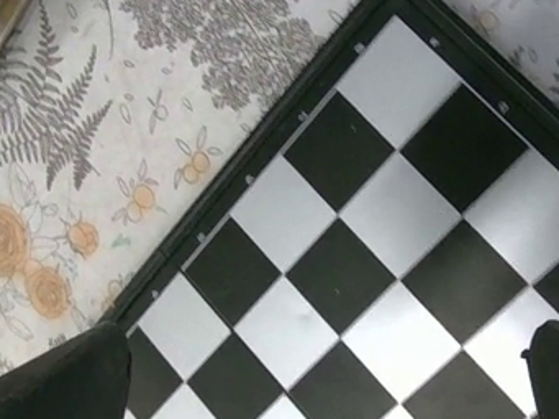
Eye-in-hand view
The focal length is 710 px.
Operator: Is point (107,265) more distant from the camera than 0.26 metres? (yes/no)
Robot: Yes.
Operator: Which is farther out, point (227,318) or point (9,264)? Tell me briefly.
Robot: It's point (9,264).
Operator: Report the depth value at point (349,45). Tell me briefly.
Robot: Estimated at 0.279 metres.
